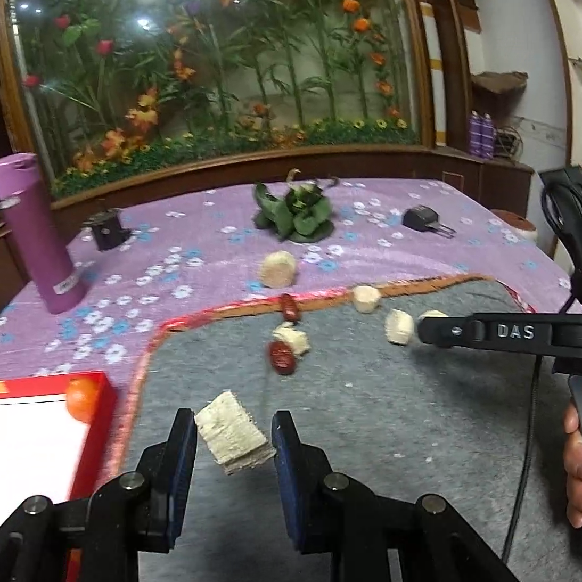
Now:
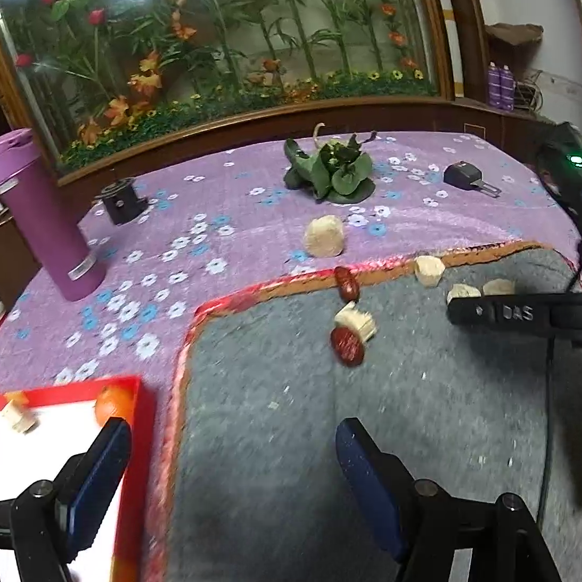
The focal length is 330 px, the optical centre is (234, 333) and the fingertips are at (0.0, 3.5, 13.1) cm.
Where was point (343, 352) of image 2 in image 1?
[276, 360]
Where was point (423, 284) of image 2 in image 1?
[359, 310]
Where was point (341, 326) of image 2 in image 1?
[277, 340]
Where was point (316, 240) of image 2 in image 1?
[268, 272]
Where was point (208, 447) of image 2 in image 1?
[156, 433]
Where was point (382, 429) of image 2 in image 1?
[305, 425]
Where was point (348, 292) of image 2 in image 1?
[289, 315]
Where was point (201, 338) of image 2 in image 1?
[160, 348]
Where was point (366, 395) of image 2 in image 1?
[294, 398]
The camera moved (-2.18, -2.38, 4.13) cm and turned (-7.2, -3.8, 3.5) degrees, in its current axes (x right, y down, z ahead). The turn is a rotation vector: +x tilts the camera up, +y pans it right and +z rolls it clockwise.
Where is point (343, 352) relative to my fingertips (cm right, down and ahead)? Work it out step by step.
Match in image 1: (276, 360)
Lens distortion: too large to triangulate
Depth by eye ≈ 20.3 cm
Right of the camera ≈ 7.0 cm
Down from the camera ≈ 1.2 cm
Offset = (right, down, depth) - fingertips = (7.0, 1.2, 20.3) - (0.0, 3.5, 13.1) = (7.0, -2.3, 7.2) cm
Between the fingers? no
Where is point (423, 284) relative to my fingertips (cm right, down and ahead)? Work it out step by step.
Match in image 1: (359, 310)
Lens distortion: too large to triangulate
Depth by eye ≈ 23.2 cm
Right of the camera ≈ 15.3 cm
Down from the camera ≈ -4.0 cm
Offset = (right, down, depth) - fingertips = (15.3, -4.0, 23.2) - (0.0, 3.5, 13.1) = (15.3, -7.5, 10.1) cm
Between the fingers? no
